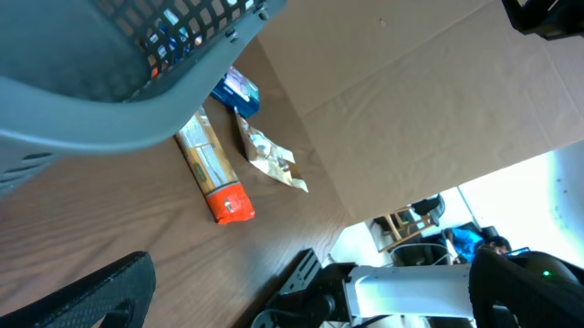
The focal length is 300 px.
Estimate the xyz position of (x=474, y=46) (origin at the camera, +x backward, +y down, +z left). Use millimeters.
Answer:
(-773, -314, -476)

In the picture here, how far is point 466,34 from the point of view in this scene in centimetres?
77.6

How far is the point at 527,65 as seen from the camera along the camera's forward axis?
2.417 ft

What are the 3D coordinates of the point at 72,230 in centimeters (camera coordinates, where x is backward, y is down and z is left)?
(-31.8, 7.2, 24.1)

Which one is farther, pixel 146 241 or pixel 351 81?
pixel 351 81

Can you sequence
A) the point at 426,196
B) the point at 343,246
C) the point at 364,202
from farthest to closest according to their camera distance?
the point at 343,246 → the point at 364,202 → the point at 426,196

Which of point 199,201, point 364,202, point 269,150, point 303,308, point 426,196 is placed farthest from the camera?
point 364,202

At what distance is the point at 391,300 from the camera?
0.434 metres

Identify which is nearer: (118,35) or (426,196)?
(118,35)

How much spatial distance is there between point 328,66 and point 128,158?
2.261 feet

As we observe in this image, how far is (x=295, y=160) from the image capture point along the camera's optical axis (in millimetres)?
837

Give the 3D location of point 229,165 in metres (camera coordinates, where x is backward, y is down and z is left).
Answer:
(-0.533, 0.001, 0.116)

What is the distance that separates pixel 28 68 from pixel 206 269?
335mm

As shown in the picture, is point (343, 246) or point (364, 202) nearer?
point (364, 202)

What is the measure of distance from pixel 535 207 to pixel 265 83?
122.66 inches

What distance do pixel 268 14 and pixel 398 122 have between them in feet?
2.224

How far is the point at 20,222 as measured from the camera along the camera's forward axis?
28.5 cm

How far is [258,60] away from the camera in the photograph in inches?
36.44

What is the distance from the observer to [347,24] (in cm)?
88.6

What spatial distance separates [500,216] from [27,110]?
360.1 cm

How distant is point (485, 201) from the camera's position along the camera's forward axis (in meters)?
2.974

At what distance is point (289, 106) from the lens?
0.974 meters

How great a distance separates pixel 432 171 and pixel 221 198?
650mm
